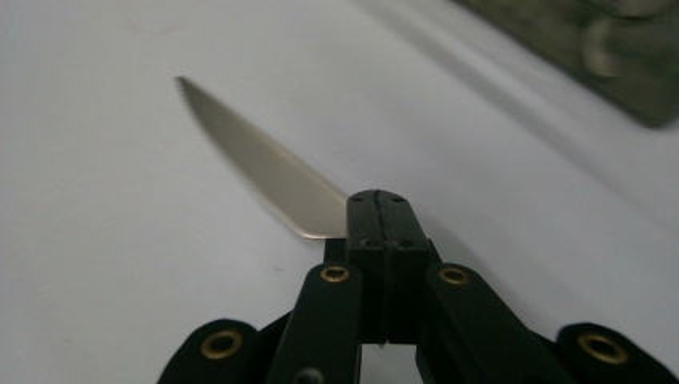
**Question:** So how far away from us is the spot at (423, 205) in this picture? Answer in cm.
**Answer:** Roughly 12.6 centimeters from the viewpoint.

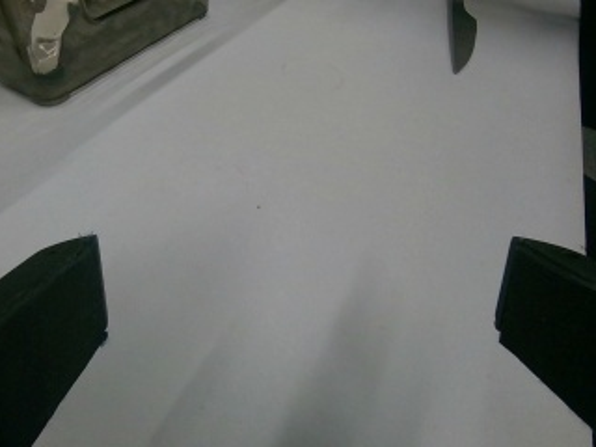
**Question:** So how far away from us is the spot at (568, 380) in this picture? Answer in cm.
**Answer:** Roughly 7.3 centimeters from the viewpoint.

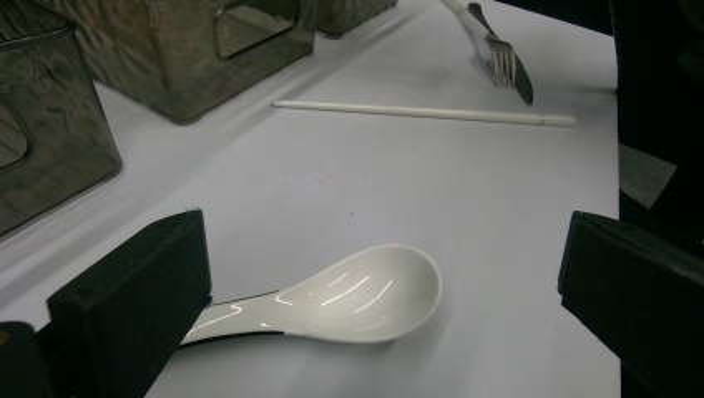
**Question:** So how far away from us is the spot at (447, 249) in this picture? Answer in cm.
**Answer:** Roughly 19.5 centimeters from the viewpoint.

